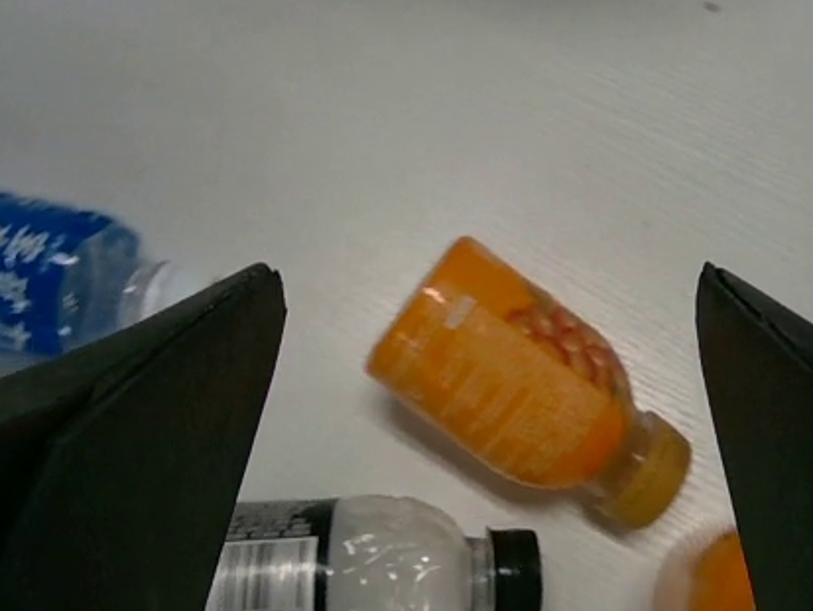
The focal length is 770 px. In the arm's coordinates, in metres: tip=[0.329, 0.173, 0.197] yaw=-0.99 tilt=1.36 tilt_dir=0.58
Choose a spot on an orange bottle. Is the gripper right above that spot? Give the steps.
Orange bottle: at (483, 353)
Where the gripper would land: (499, 412)
Error right in the picture: about -0.005 m
Error up in the picture: about 0.018 m
Picture right, in the arm's axes = (cos(yaw), sin(yaw)) = (cos(-0.99), sin(-0.99)) = (0.549, -0.836)
Picture up, in the arm's axes = (-sin(yaw), cos(yaw)) = (0.836, 0.549)
Move = error right * picture right + error up * picture up = -0.005 * (0.549, -0.836) + 0.018 * (0.836, 0.549) = (0.012, 0.014) m
Target = tip + move = (0.329, 0.173) + (0.012, 0.014) = (0.341, 0.187) m
Distance to move = sqrt(0.012^2 + 0.014^2) = 0.018 m
Lined up (within 0.02 m)? 0.018 < 0.02, so yes
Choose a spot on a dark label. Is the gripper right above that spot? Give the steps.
Dark label: at (268, 596)
Where the gripper would land: (499, 412)
Error right in the picture: about -0.071 m
Error up in the picture: about -0.055 m
Picture right, in the arm's axes = (cos(yaw), sin(yaw)) = (cos(-0.99), sin(-0.99)) = (0.549, -0.836)
Picture up, in the arm's axes = (-sin(yaw), cos(yaw)) = (0.836, 0.549)
Move = error right * picture right + error up * picture up = -0.071 * (0.549, -0.836) + (-0.055) * (0.836, 0.549) = (-0.085, 0.029) m
Target = tip + move = (0.329, 0.173) + (-0.085, 0.029) = (0.244, 0.202) m
Distance to move = sqrt((-0.085)^2 + 0.029^2) = 0.090 m
Lined up (within 0.02 m)? 0.090 >= 0.02, so no
